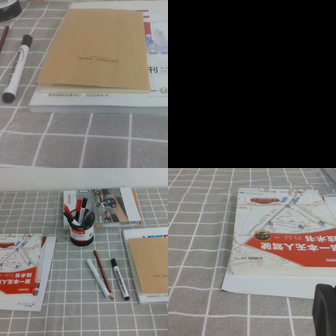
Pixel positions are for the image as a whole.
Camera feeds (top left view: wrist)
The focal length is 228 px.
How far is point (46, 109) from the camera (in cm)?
27.7
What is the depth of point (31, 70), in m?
0.34
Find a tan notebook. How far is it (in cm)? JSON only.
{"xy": [99, 47], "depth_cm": 33.8}
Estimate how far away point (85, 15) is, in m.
0.41
